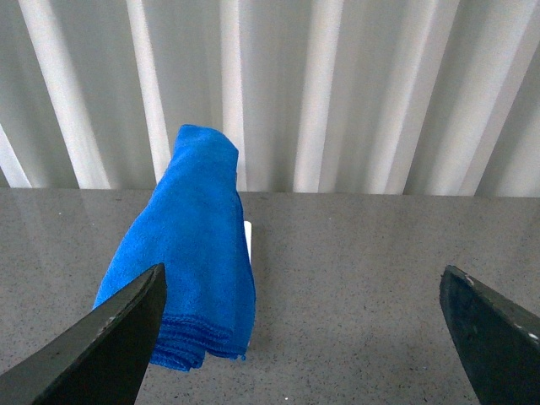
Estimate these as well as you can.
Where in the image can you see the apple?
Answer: Apple not found.
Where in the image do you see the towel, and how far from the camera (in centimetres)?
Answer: 189,253, 27.2cm
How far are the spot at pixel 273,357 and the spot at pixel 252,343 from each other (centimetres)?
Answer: 3.0cm.
